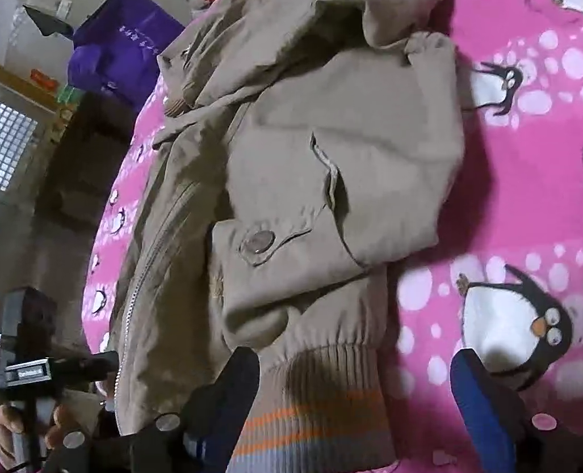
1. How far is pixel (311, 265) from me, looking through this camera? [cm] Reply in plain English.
About 15.8 cm from the camera.
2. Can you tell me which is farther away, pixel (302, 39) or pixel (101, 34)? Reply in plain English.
Pixel (101, 34) is deeper.
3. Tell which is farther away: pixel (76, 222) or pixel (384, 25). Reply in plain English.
Pixel (76, 222) is deeper.
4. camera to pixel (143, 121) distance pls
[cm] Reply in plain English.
It's 62.4 cm away.
